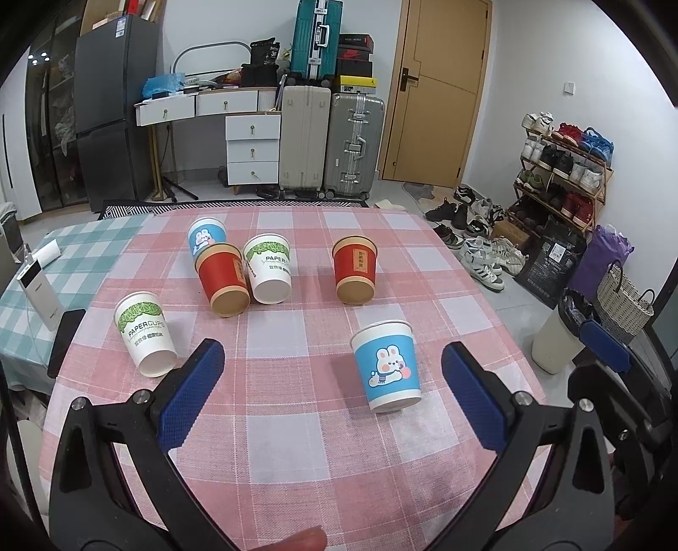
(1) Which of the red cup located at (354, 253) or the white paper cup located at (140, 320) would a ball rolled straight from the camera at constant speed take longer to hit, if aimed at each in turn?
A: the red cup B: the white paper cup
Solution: A
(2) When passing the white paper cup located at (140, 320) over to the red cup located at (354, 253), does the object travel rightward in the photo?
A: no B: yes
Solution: B
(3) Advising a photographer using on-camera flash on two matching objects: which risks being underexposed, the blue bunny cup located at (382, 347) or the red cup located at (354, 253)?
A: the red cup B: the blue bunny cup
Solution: A
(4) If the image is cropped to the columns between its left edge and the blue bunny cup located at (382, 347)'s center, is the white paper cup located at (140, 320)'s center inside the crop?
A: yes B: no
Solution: A
